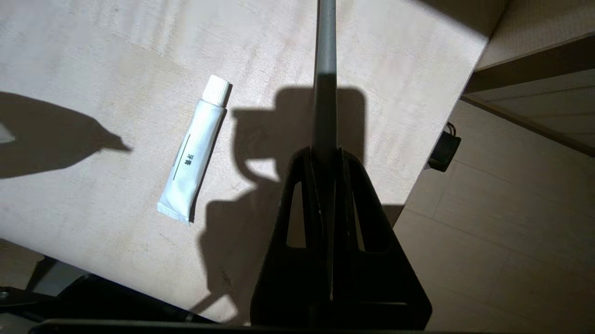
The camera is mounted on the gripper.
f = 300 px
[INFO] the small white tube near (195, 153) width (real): 1.5 centimeters
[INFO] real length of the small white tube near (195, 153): 7.3 centimeters
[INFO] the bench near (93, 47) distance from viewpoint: 14.1 centimeters
